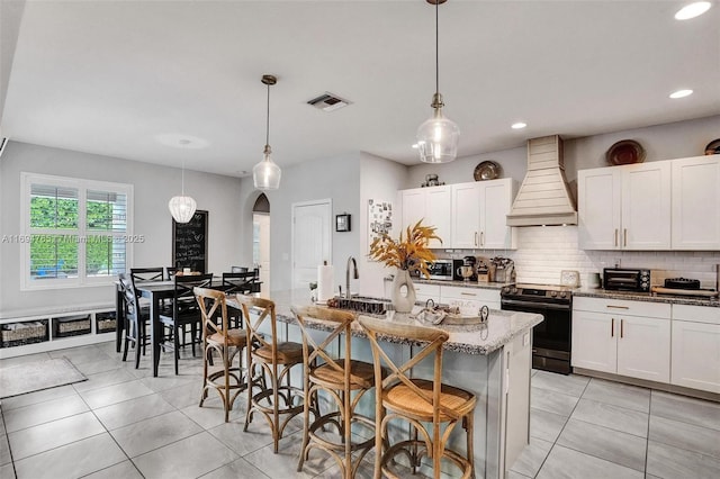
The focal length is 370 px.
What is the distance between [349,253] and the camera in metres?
5.31

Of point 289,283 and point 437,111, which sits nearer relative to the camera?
point 437,111

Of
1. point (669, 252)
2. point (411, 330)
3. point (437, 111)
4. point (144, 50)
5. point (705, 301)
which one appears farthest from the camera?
point (669, 252)

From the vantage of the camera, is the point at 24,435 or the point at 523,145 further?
the point at 523,145

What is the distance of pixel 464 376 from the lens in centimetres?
205

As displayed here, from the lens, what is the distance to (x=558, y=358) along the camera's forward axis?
4.01 meters

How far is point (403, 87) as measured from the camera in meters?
3.10

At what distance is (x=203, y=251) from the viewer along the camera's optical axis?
6.72 metres

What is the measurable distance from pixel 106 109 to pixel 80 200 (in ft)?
7.87

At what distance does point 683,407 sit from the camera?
320 centimetres

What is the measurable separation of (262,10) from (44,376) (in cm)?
420

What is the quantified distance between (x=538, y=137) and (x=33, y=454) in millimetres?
5415

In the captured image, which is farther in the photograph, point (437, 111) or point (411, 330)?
point (437, 111)

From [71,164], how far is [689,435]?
24.3ft

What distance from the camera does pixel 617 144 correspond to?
164 inches

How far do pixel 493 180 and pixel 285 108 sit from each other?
2.84m

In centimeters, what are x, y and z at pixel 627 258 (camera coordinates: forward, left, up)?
(418, -301, -21)

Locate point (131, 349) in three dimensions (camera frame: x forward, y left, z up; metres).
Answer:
(4.85, 3.00, -1.44)

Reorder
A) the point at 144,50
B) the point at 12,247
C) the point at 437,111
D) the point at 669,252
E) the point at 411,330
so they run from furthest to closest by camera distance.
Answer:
the point at 12,247 > the point at 669,252 > the point at 144,50 > the point at 437,111 > the point at 411,330

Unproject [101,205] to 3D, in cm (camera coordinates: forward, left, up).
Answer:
(552, 385, 51)

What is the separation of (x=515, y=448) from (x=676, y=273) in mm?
3001

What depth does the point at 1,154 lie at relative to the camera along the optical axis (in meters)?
4.67

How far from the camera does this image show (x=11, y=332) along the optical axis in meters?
4.49
